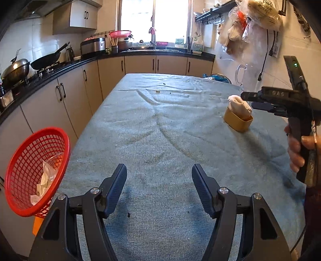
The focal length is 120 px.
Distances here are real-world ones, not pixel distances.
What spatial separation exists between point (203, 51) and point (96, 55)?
148.9 cm

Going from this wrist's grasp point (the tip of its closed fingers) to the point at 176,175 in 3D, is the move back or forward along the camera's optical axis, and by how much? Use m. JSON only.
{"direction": "forward", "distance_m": 0.022}

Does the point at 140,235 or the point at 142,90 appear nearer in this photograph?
the point at 140,235

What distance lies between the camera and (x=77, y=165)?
0.146 metres

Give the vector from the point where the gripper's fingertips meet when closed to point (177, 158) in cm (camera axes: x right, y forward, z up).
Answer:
(2.6, 4.3, -0.2)

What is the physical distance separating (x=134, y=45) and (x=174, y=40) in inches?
25.07

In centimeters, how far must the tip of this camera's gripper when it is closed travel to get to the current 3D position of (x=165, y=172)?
3.0

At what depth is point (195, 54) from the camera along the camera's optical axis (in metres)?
1.209

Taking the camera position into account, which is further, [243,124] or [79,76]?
[79,76]

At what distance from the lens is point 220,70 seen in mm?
1115

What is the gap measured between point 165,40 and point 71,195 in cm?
208.8

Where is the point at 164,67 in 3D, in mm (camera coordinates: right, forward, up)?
(60, 1302, 774)

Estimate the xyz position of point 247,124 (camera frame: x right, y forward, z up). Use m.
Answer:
(0.195, 0.223, 0.021)

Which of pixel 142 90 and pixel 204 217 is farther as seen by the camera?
pixel 142 90

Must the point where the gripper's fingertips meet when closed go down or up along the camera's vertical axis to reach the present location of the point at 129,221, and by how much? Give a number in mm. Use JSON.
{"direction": "down", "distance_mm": 57}

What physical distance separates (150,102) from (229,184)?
0.252 meters

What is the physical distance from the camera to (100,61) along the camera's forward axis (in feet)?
3.927

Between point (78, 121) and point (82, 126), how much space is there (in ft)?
0.287

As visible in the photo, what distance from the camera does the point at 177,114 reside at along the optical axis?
10.45 inches

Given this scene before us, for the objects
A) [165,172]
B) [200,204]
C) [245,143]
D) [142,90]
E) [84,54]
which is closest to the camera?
[200,204]

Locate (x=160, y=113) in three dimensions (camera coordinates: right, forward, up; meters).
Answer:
(0.004, 0.262, 0.042)

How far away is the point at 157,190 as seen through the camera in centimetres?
13.4

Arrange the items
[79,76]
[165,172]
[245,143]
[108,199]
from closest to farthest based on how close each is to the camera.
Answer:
[108,199] < [165,172] < [245,143] < [79,76]

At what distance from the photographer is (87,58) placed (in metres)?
1.120

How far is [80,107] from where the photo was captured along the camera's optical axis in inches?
39.39

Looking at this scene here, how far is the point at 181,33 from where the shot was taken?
56.44 inches
